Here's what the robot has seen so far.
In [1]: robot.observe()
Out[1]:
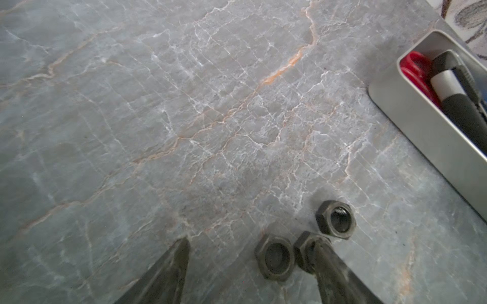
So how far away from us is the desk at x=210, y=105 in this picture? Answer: Relative to the camera, the desk at x=210, y=105 sits at a depth of 13.2 cm.
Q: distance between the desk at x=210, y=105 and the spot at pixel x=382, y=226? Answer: From the desk at x=210, y=105 to the spot at pixel x=382, y=226 it is 15.2 cm.
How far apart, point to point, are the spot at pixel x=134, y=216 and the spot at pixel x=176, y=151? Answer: A string stretched from the spot at pixel x=134, y=216 to the spot at pixel x=176, y=151 would measure 4.4 cm.
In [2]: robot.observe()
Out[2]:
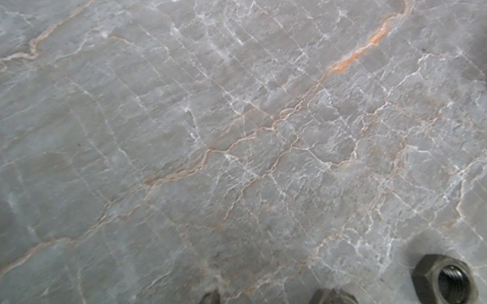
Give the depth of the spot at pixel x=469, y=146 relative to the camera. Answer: In camera coordinates, the spot at pixel x=469, y=146 has a depth of 12.8 cm.
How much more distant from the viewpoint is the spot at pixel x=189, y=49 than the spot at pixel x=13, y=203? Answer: The distance from the camera to the spot at pixel x=189, y=49 minus the distance to the spot at pixel x=13, y=203 comes out to 2.8 cm.
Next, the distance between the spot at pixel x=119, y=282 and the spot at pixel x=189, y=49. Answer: Going straight from the spot at pixel x=119, y=282 to the spot at pixel x=189, y=49 covers 11.0 cm.
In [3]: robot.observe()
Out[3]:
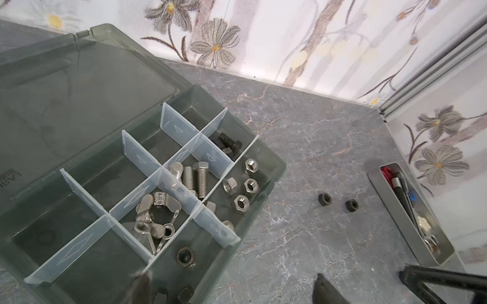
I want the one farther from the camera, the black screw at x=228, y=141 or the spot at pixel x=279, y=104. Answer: Of the black screw at x=228, y=141 and the spot at pixel x=279, y=104, the one with the larger depth is the spot at pixel x=279, y=104.
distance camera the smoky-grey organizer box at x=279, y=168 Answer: Looking through the camera, the smoky-grey organizer box at x=279, y=168 is about 34.6 cm away.
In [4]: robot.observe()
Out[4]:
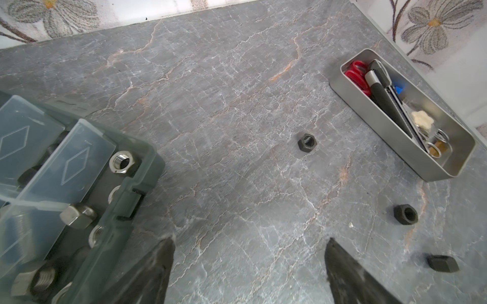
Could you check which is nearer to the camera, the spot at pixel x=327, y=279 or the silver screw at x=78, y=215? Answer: Comparing the spot at pixel x=327, y=279 with the silver screw at x=78, y=215, the nearer to the camera is the silver screw at x=78, y=215.
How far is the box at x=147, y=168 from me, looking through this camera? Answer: Relative to the camera, the box at x=147, y=168 sits at a depth of 15.7 cm.
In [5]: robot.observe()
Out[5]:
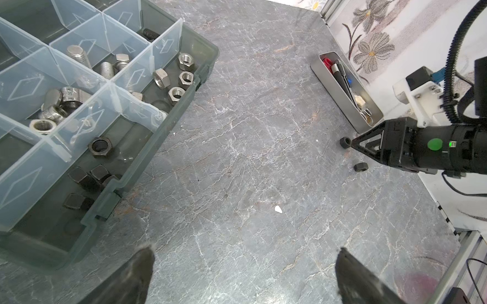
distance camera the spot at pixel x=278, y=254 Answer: The range from the camera to the spot at pixel x=278, y=254 is 24.8 cm.
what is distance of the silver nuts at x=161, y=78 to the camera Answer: The scene depth at the silver nuts at x=161, y=78 is 25.4 cm.
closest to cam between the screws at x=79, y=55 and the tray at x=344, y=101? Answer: The screws at x=79, y=55 and the tray at x=344, y=101 differ in depth, and the closer of them is the screws.
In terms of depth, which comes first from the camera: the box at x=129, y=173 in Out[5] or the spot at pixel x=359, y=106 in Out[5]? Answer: Of the spot at pixel x=359, y=106 in Out[5] and the box at x=129, y=173 in Out[5], the one nearer the lens is the box at x=129, y=173 in Out[5].
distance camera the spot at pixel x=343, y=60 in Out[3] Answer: Along the camera's viewing axis, the spot at pixel x=343, y=60 in Out[3] is 57.5 cm out.
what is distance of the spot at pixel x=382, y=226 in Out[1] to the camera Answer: The image puts the spot at pixel x=382, y=226 in Out[1] at a depth of 12.3 cm.
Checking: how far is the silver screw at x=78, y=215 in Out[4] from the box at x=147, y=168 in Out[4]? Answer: The 3D distance between the silver screw at x=78, y=215 in Out[4] and the box at x=147, y=168 in Out[4] comes to 7.2 cm.
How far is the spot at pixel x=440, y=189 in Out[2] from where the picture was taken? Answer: In camera coordinates, the spot at pixel x=440, y=189 in Out[2] has a depth of 12.0 cm.
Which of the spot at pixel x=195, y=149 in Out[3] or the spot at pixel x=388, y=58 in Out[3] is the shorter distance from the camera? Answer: Between the spot at pixel x=195, y=149 in Out[3] and the spot at pixel x=388, y=58 in Out[3], the one closer to the camera is the spot at pixel x=195, y=149 in Out[3].
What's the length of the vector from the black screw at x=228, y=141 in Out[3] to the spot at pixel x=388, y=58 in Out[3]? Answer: The estimated distance from the spot at pixel x=388, y=58 in Out[3] to the black screw at x=228, y=141 in Out[3] is 52.2 cm.
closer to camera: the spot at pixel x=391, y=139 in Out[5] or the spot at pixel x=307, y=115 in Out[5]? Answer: Comparing the spot at pixel x=391, y=139 in Out[5] and the spot at pixel x=307, y=115 in Out[5], the smaller distance from the camera belongs to the spot at pixel x=391, y=139 in Out[5].
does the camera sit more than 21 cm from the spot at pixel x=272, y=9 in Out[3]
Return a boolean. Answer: True
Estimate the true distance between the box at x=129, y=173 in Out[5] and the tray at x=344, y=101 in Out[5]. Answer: The distance from the box at x=129, y=173 in Out[5] to the tray at x=344, y=101 in Out[5] is 43.6 cm.
